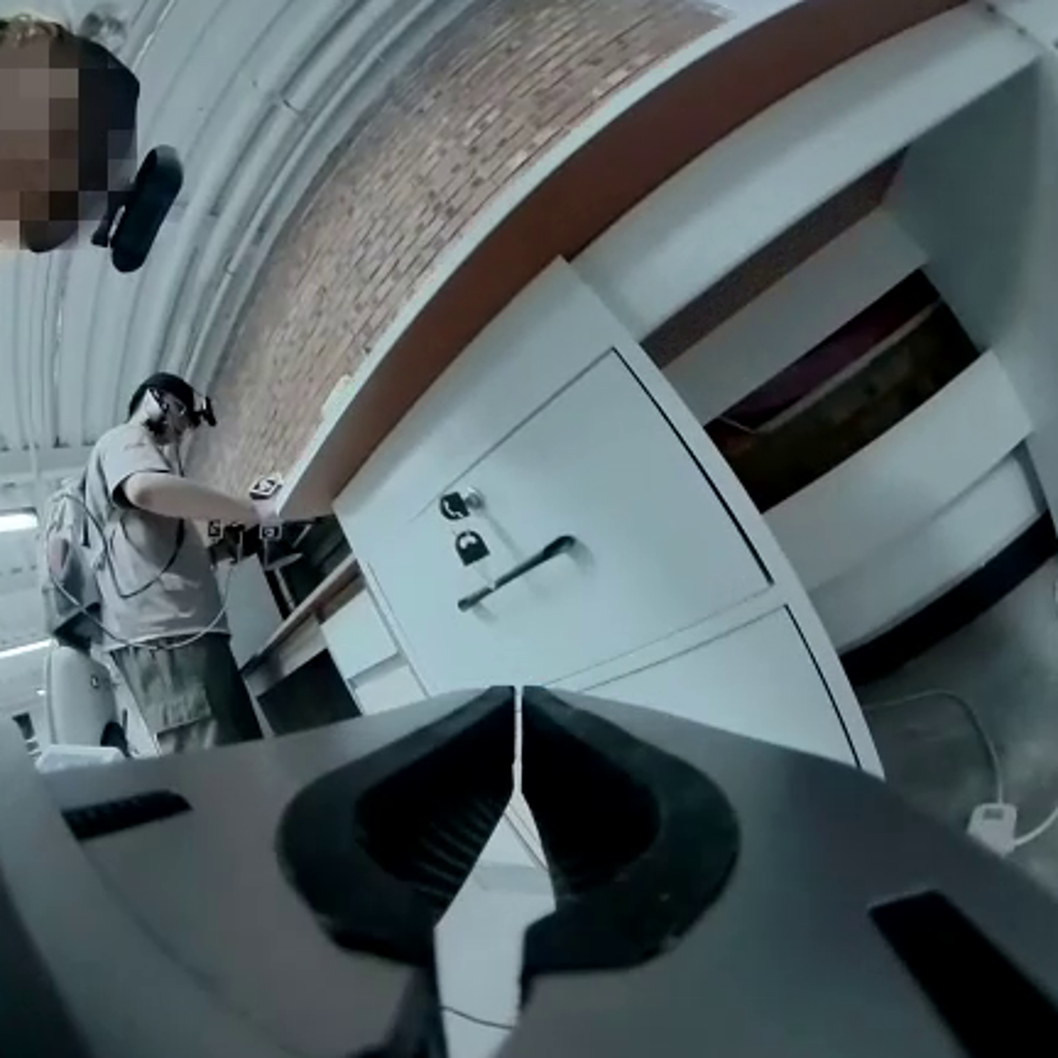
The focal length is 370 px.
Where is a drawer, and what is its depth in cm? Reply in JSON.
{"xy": [596, 466], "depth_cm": 23.4}
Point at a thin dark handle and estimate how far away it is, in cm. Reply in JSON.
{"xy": [552, 549], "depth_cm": 24.1}
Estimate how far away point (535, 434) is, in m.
0.253
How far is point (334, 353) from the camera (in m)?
1.226
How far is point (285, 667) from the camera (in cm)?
80.2
